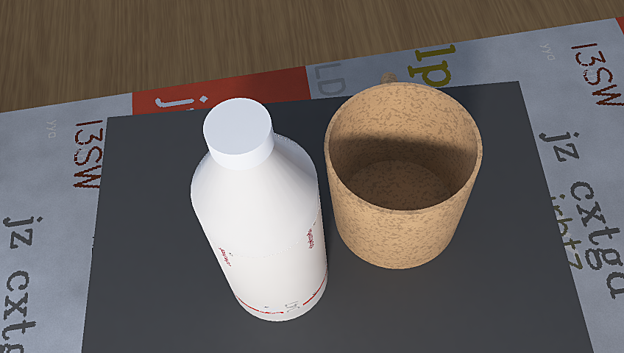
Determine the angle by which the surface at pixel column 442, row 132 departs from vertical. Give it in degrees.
2 degrees.

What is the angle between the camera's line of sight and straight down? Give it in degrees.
30 degrees.

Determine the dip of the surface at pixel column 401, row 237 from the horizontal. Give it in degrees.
88 degrees.

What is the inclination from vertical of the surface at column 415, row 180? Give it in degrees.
90 degrees.

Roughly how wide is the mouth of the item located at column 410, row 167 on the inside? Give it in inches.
3.4 inches.

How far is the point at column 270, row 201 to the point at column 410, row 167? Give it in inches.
7.3 inches.

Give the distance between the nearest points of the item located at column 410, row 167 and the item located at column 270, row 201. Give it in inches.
0.5 inches.

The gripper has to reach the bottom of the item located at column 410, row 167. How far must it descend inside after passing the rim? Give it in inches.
3.3 inches.

